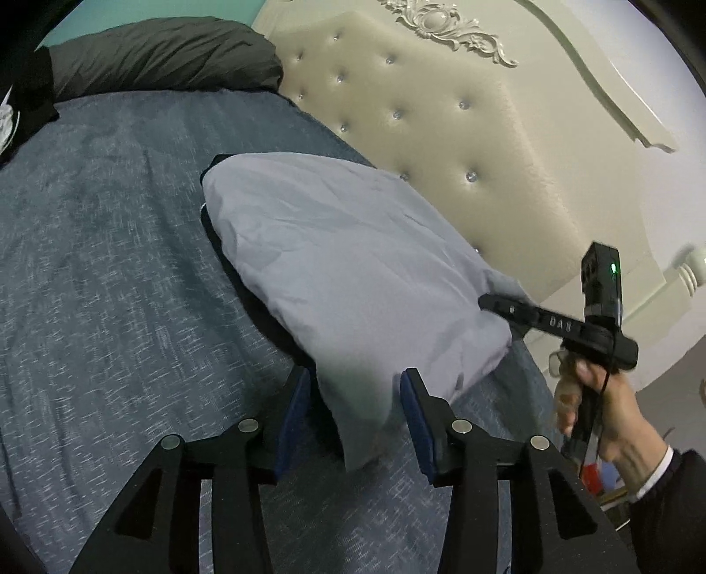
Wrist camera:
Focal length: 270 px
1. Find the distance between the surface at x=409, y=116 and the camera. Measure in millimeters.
444 mm.
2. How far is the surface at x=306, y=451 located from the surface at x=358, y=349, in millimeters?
96 mm.
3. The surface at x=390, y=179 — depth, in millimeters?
339 mm.
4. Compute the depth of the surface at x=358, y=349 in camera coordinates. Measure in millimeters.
177 mm.
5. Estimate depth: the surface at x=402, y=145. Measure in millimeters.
479 mm.
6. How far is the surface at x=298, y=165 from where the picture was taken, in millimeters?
278 mm.
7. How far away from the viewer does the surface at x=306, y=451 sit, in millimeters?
188 mm.
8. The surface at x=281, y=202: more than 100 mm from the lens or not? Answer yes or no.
Yes.
